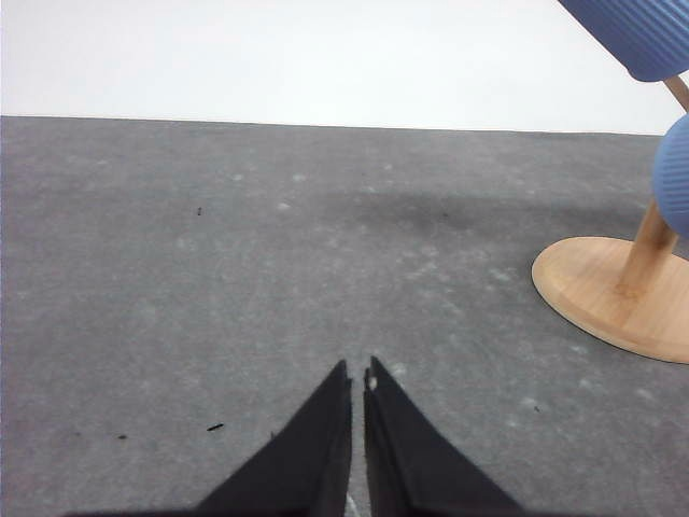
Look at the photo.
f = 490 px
the surface at (82, 290) vs the surface at (136, 431) depth delta: 95 millimetres
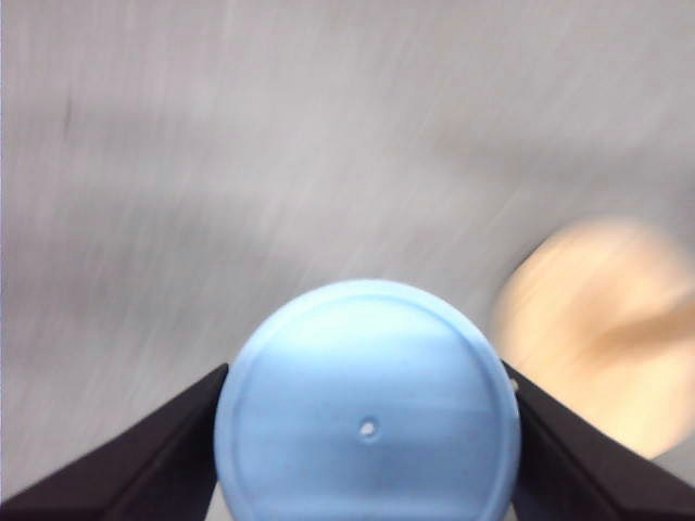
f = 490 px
the surface at (529, 282) vs the surface at (256, 456) depth delta: 253 millimetres
